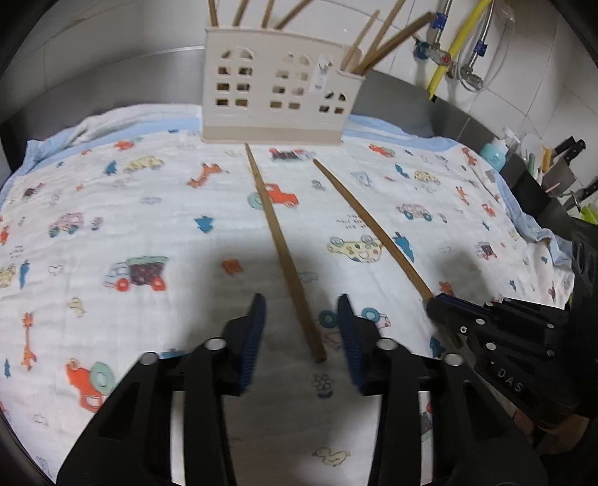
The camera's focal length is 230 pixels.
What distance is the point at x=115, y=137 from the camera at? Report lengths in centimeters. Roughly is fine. roughly 22 cm
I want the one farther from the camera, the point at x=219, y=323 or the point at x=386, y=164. the point at x=386, y=164
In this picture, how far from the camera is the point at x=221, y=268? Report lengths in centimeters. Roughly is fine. roughly 15 cm
